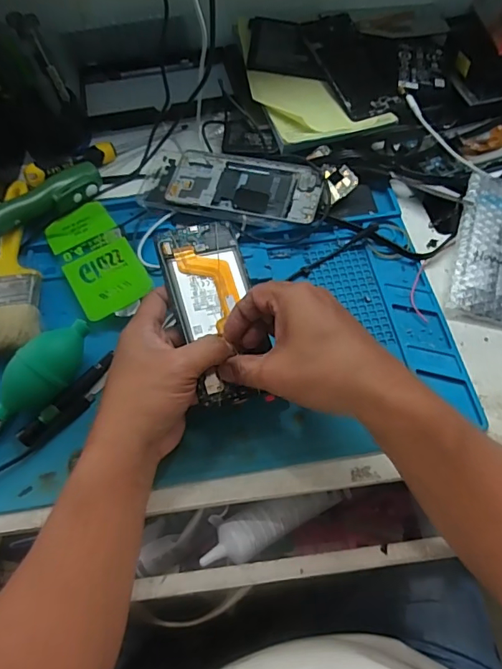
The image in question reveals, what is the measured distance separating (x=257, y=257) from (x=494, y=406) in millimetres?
264

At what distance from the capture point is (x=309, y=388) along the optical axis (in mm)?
304

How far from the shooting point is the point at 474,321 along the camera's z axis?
449 millimetres

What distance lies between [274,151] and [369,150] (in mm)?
125

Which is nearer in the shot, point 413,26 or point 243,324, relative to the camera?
point 243,324

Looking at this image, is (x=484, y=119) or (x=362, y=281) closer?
(x=362, y=281)

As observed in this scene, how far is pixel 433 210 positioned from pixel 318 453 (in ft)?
0.984

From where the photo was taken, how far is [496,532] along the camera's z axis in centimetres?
28.4

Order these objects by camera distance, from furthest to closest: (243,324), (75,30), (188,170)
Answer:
1. (75,30)
2. (188,170)
3. (243,324)

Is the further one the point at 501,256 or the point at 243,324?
the point at 501,256

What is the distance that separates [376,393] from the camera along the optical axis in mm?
295

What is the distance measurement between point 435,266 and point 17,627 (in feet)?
1.528

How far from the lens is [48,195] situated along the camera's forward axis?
0.494 metres

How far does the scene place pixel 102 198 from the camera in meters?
0.526

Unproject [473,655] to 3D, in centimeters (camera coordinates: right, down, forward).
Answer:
(22.2, 32.0, 46.6)

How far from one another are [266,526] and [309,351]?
0.183m

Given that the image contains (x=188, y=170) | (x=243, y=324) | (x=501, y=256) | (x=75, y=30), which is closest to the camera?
(x=243, y=324)

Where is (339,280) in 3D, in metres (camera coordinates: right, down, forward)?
(0.091, -0.055, 0.480)

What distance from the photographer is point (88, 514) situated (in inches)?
12.31

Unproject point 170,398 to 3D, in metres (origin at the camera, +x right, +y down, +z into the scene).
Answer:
(-0.056, 0.045, 0.327)

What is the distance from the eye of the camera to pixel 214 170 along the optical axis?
51.9cm

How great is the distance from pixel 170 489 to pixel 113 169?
14.97 inches

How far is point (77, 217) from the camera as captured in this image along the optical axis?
514mm
